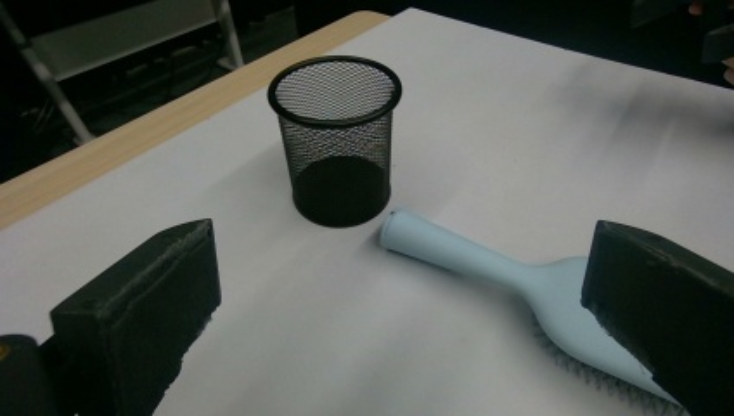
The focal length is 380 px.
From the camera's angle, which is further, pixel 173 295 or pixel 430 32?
pixel 430 32

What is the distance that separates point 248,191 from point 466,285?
0.641ft

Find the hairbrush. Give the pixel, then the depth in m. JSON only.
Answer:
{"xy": [511, 278], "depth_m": 0.234}

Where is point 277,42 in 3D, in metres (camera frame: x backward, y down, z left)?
(-2.076, -0.917, 0.495)

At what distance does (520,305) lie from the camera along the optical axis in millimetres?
253

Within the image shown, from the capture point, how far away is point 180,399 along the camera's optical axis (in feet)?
0.699

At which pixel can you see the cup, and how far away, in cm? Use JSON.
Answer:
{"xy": [334, 137], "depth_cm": 23.2}

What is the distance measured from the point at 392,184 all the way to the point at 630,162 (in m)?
0.230

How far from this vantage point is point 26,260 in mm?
277

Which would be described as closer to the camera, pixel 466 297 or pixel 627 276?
pixel 627 276

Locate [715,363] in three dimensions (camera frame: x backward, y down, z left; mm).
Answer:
(-62, 26, -58)

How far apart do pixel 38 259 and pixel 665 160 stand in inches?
21.23

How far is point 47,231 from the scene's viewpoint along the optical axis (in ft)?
0.971

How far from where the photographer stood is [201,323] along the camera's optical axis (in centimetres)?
7.8

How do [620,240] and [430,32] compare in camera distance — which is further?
[430,32]

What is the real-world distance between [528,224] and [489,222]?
32 millimetres

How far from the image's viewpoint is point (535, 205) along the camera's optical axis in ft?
1.034

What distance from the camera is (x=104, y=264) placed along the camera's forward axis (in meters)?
0.274

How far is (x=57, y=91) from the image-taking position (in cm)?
129.0
